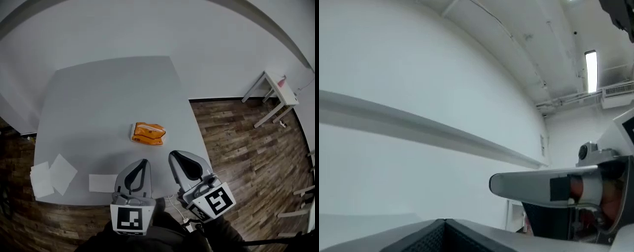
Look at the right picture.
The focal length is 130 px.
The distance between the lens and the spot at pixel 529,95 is 345 centimetres.
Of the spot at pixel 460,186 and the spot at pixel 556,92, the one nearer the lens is the spot at pixel 460,186.
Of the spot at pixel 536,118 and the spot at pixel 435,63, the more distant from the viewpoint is the spot at pixel 536,118.
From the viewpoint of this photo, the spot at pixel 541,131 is 355 centimetres away.
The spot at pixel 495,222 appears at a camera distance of 151 centimetres.
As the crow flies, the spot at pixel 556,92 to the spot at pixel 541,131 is 113 centimetres.
